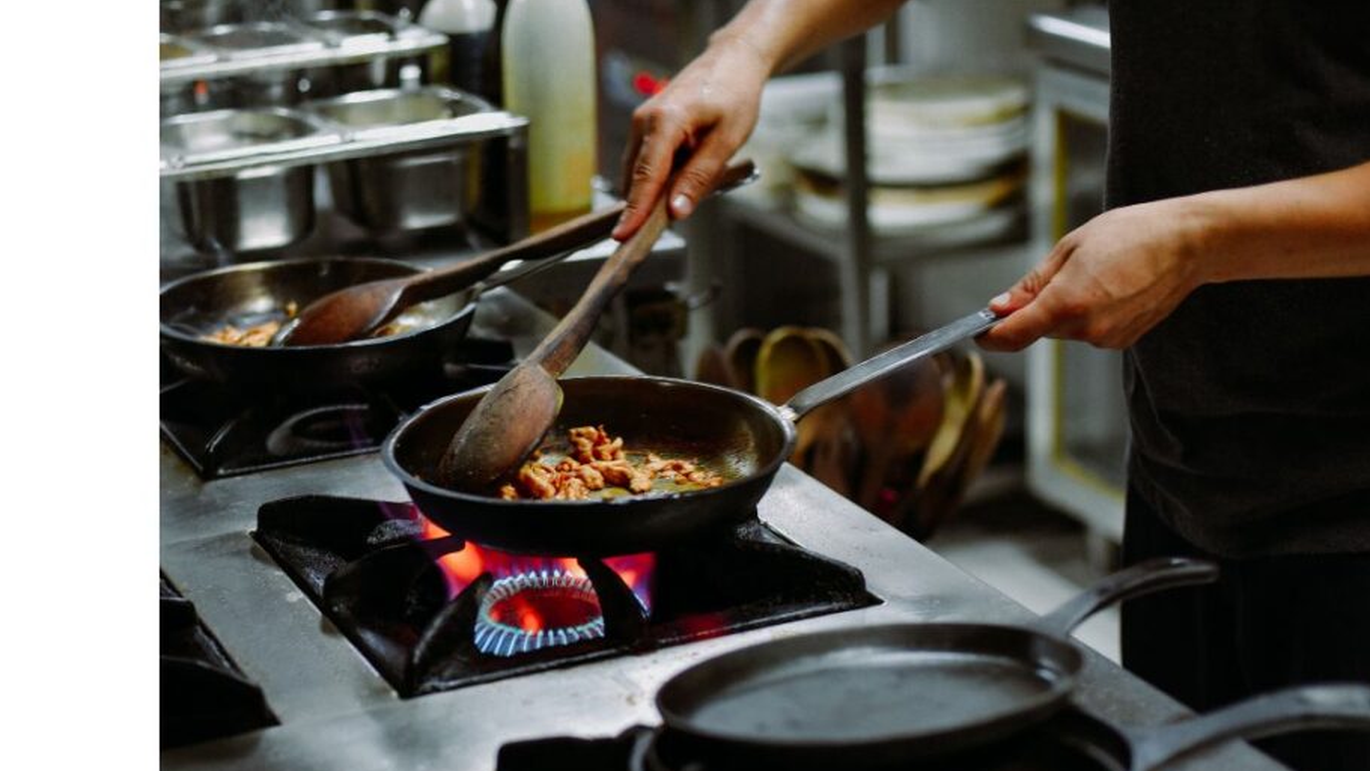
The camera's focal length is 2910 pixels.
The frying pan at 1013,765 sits 1.6 metres from the camera.
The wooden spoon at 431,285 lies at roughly 2.1 metres from the camera.
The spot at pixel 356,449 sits 2.0 metres from the camera.
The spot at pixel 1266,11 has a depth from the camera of 1.9 metres.
